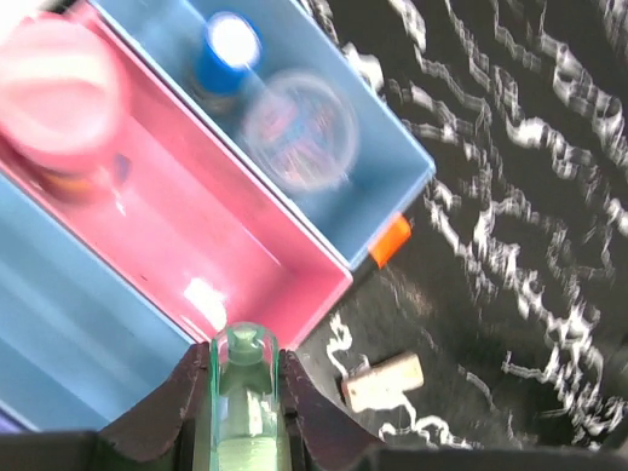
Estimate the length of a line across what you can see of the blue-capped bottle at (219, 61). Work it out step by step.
Physical size ≈ 2.7 cm
Endpoints: (199, 57), (253, 69)
Size in pixels = √((253 − 199)² + (69 − 57)²) = 55 px
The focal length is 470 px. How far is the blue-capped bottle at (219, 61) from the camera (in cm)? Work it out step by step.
Depth = focal length × physical size ÷ size in pixels = 470 × 2.7 ÷ 55 = 23.1 cm
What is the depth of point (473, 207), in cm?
33.4
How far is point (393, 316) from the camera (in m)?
0.322
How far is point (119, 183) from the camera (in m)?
0.264
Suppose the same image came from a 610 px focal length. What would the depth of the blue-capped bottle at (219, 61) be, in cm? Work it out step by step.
Depth = focal length × physical size ÷ size in pixels = 610 × 2.7 ÷ 55 = 29.9 cm
